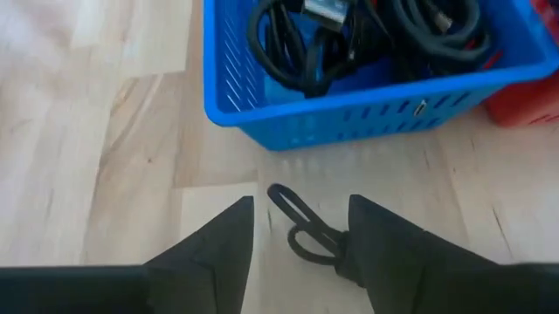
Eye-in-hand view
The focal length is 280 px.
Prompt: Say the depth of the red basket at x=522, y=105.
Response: 0.116 meters

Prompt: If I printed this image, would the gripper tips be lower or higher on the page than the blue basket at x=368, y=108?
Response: Lower

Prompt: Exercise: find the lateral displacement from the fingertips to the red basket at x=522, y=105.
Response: 0.091 meters right

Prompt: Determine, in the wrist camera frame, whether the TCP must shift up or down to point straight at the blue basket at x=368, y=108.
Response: Up

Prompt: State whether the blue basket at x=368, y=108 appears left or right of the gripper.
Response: Right

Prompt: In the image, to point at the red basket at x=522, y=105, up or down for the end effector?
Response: Up

